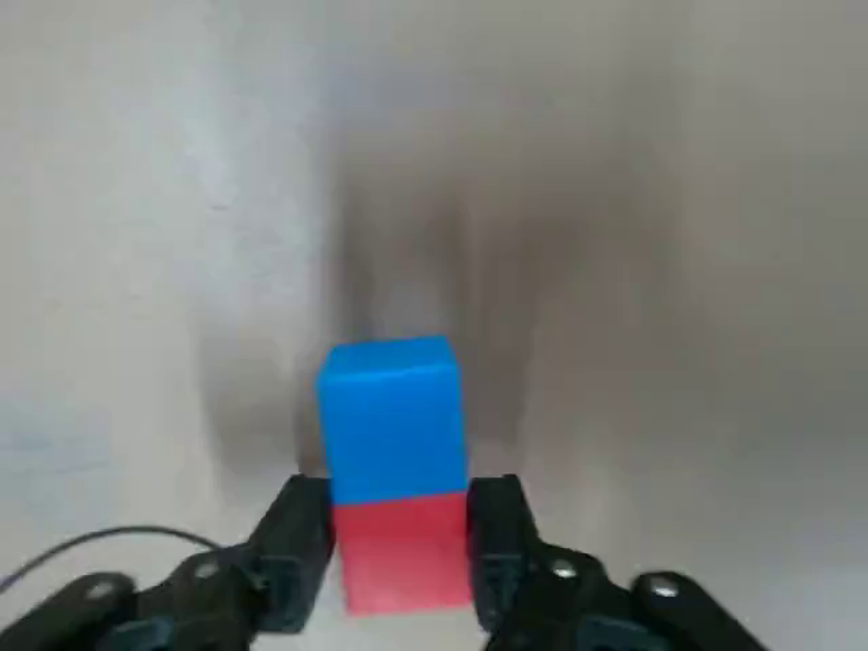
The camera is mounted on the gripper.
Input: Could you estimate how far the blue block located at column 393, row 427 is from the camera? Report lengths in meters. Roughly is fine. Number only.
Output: 0.13
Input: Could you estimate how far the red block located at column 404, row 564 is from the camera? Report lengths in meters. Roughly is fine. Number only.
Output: 0.14
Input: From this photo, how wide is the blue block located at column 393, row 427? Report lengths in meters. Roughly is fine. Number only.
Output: 0.03
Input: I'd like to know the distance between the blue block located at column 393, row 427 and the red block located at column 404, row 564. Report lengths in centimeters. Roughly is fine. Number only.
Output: 4
